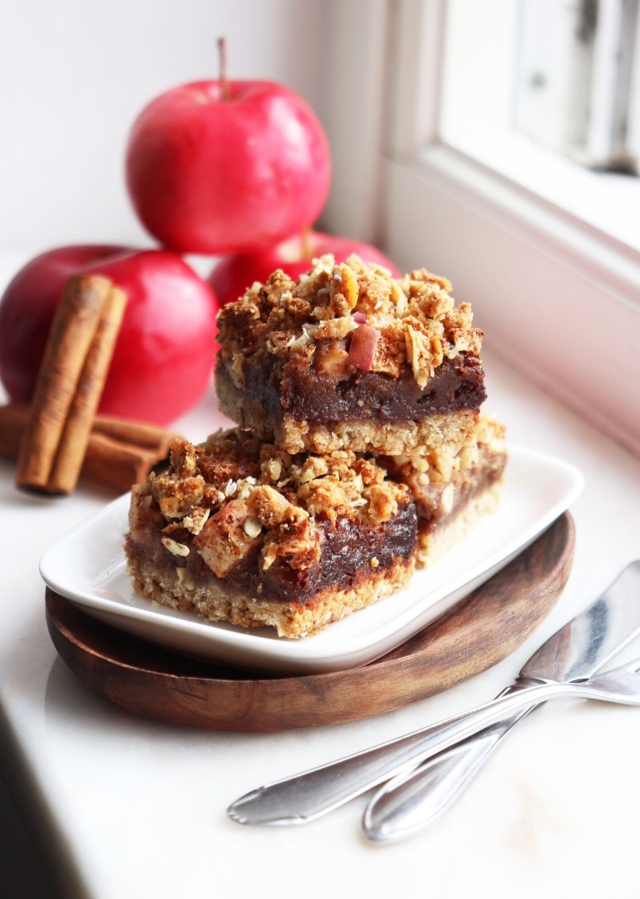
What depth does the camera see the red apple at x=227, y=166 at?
around 57.4 centimeters
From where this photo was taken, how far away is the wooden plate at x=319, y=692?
around 39.1 centimeters
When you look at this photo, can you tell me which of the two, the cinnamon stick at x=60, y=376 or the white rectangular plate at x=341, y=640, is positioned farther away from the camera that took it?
the cinnamon stick
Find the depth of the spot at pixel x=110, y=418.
around 55.6 centimeters
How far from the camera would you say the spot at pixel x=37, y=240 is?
around 77.0 centimeters
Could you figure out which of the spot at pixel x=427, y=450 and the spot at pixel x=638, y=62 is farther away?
the spot at pixel x=638, y=62
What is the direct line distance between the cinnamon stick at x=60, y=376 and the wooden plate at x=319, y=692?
around 19.8 centimeters
